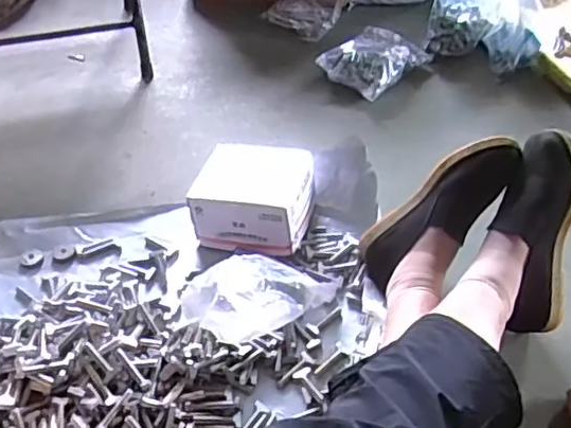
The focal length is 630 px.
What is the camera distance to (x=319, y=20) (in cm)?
136.4

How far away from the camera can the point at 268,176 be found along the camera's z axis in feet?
2.879

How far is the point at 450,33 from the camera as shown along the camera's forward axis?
1226 mm

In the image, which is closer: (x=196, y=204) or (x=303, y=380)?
(x=303, y=380)

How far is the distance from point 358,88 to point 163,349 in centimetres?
64.0

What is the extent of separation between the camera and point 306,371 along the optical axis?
0.754 m

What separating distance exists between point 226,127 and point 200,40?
1.074ft

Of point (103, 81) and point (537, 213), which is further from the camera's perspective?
point (103, 81)

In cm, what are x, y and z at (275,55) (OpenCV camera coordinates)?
(-2.0, -33.0, 130.9)

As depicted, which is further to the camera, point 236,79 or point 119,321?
point 236,79

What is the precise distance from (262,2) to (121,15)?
32.3 centimetres

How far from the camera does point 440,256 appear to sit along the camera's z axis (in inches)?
30.40

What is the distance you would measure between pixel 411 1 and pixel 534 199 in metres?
0.833

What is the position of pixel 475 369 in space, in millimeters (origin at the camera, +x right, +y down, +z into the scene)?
(175, 143, 580)

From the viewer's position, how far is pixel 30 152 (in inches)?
42.21

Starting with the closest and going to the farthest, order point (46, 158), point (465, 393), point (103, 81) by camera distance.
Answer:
point (465, 393) → point (46, 158) → point (103, 81)

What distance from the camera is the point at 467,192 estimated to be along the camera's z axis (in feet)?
2.591

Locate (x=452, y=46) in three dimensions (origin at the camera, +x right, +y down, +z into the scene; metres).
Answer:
(0.331, -0.332, 1.242)

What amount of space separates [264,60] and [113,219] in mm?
525

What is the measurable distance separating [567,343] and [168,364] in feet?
1.727

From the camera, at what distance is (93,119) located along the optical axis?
3.750 ft

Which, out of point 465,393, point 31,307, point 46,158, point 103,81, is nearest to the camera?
point 465,393

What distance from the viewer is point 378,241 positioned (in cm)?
83.5
